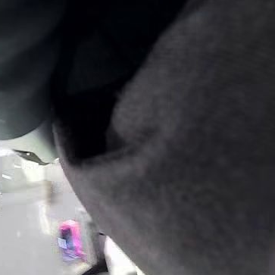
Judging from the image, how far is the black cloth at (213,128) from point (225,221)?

Looks like 0.033 m.

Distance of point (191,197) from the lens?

Approximately 0.094 m.

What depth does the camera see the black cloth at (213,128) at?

About 0.094 m.

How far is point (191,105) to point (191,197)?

Estimated: 0.036 m.

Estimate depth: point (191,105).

Point (191,105) sits about 0.098 m away.

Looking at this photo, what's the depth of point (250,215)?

Depth: 0.084 m.

